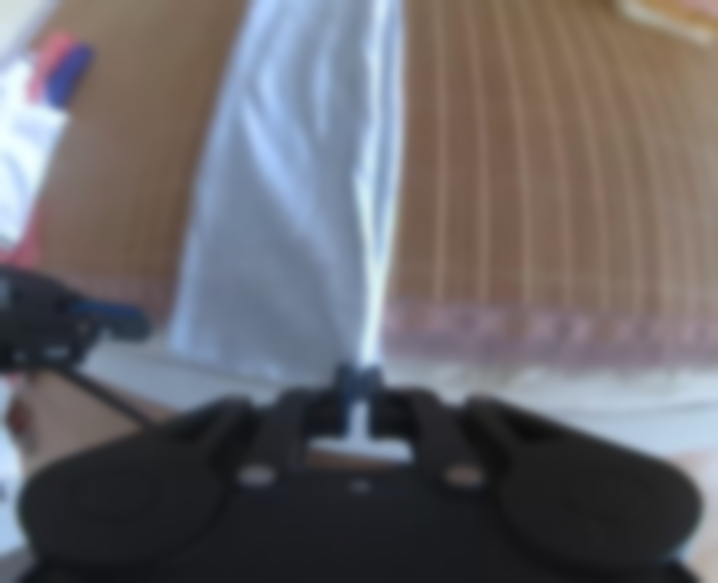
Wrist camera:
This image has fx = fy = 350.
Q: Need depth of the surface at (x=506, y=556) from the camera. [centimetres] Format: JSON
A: {"estimate_cm": 3.4}
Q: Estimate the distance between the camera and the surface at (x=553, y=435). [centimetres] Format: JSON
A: {"estimate_cm": 6.6}
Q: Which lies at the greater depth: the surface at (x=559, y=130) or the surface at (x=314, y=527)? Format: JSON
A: {"estimate": "surface at (x=559, y=130)"}
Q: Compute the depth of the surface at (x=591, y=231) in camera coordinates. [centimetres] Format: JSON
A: {"estimate_cm": 17.9}
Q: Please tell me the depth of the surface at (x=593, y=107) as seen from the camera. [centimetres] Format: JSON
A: {"estimate_cm": 18.2}
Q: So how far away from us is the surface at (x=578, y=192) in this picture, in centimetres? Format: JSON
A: {"estimate_cm": 18.2}
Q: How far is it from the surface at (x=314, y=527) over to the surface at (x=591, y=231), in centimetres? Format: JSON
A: {"estimate_cm": 21.5}
